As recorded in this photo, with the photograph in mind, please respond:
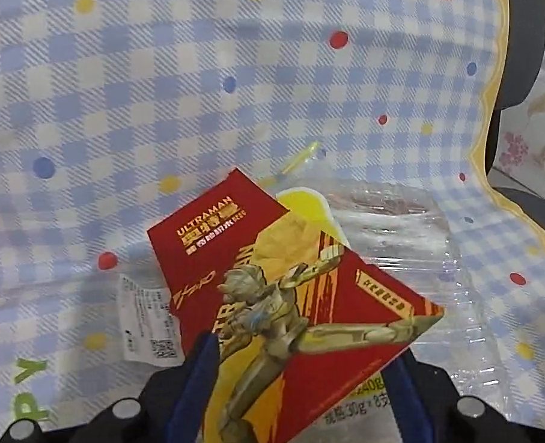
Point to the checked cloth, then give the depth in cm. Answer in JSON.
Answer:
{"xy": [119, 22], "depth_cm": 17.2}

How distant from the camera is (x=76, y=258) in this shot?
0.795ft

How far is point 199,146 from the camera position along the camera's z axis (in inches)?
9.91

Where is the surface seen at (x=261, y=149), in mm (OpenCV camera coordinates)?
(-9, -55, 280)

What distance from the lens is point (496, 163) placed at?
52.1 centimetres

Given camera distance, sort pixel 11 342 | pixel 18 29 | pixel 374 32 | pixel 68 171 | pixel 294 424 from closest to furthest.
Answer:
pixel 294 424, pixel 18 29, pixel 11 342, pixel 68 171, pixel 374 32

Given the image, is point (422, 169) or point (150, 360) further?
point (422, 169)

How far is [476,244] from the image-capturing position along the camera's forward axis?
28.1 cm

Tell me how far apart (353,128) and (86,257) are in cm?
23.7

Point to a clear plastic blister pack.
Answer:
(407, 232)

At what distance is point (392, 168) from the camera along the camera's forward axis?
1.099 ft

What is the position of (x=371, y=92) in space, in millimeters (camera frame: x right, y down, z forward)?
(81, -109, 290)

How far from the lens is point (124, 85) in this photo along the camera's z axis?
0.196 m

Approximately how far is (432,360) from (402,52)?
24.0cm

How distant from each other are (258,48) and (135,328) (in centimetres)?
19.0

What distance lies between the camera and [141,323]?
18.6 centimetres

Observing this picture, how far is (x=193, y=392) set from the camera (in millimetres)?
87

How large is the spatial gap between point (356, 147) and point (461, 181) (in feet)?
0.452

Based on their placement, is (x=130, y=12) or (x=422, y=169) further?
(x=422, y=169)
